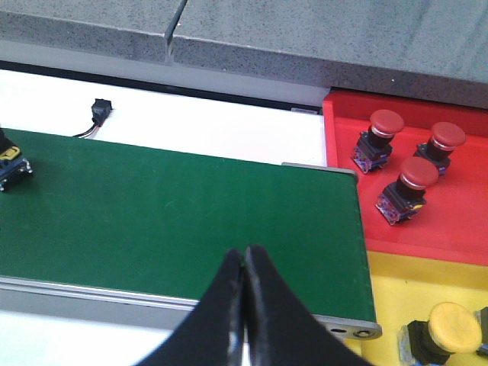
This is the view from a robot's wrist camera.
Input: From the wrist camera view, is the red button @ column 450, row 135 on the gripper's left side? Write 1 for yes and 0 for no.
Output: 0
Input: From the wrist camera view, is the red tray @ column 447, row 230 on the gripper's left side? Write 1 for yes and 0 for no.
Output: 0
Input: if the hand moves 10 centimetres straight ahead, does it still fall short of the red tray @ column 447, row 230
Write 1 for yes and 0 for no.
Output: 1
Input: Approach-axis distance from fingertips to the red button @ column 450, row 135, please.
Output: 0.313 metres in the pointing direction.
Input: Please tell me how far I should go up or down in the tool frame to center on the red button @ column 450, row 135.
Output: It's 0.036 metres down in the gripper's frame.
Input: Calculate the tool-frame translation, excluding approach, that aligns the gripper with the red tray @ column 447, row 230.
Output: Move 0.227 metres right and 0.138 metres down.
